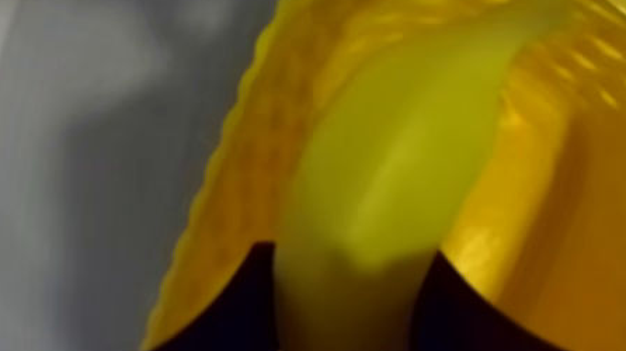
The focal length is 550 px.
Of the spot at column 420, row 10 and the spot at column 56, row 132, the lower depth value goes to the spot at column 420, row 10.
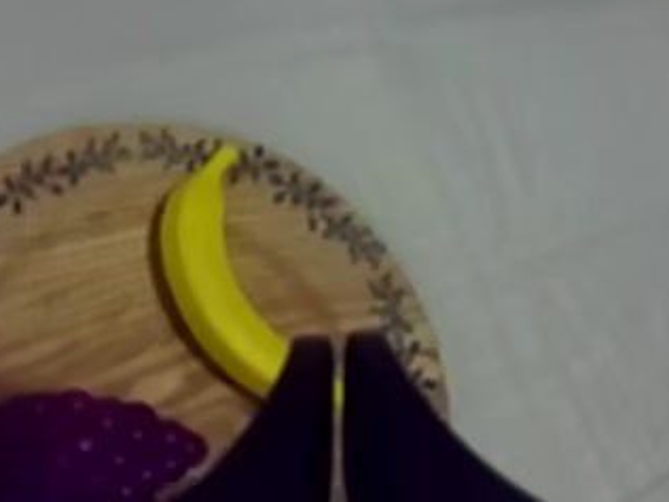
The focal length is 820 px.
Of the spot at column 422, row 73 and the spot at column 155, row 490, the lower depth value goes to the spot at column 155, row 490.
